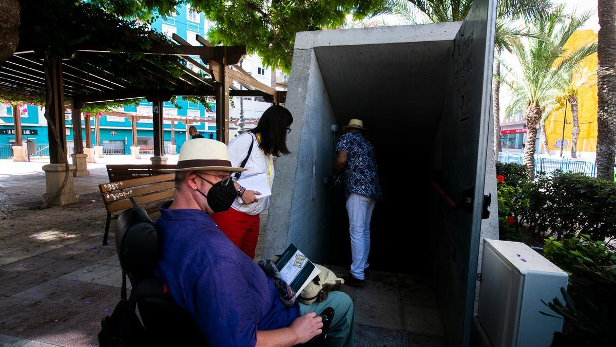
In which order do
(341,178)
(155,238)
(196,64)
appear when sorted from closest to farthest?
1. (155,238)
2. (341,178)
3. (196,64)

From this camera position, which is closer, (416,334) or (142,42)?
(416,334)

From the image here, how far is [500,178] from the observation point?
17.5 feet

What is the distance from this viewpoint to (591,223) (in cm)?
373

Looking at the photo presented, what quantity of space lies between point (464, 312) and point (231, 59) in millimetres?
7426

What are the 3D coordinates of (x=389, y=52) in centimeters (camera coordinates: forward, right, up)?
(390, 94, 139)

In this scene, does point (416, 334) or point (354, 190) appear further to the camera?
point (354, 190)

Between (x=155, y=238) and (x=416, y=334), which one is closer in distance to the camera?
(x=155, y=238)

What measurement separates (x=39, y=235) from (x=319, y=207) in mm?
4329

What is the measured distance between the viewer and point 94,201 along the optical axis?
8062 millimetres

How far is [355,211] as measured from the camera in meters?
3.71

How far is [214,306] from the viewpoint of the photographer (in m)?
1.30

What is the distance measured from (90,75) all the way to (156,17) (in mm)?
3655

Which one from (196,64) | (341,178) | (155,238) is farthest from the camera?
(196,64)

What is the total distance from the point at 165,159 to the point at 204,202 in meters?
13.6

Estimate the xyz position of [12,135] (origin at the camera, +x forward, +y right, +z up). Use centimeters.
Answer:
(3094, -2701, 347)

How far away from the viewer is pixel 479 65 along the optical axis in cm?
195

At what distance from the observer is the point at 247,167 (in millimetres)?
2863

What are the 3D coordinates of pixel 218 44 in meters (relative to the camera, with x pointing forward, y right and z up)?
(11.02, -2.89, 4.17)

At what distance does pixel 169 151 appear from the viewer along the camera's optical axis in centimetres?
2900

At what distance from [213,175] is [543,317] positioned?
76.7 inches

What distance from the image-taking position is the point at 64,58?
7629 millimetres

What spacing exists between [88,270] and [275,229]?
2293 mm
